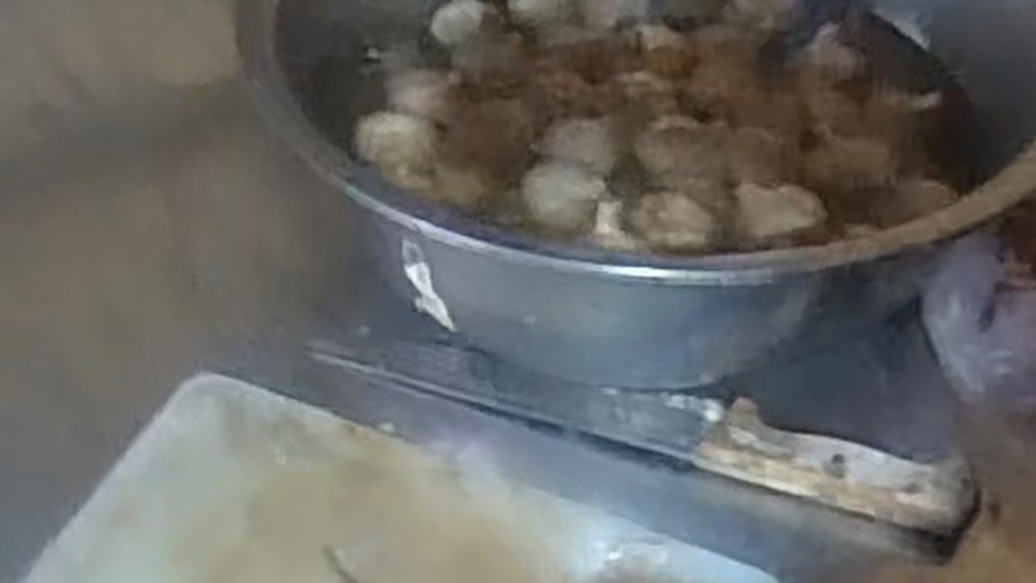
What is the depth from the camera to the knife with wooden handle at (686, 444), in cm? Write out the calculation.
Opposite edges: (313, 340), (975, 516)
Real size parallel to the image plane: about 37.2 cm
Apparent size = sqrt((975 - 313)^2 + (516 - 340)^2) = 685 px
Focal length: about 1290 px
Distance from the camera = focal length * real size / apparent size = 1290 * 37.2 / 685 = 70.1 cm
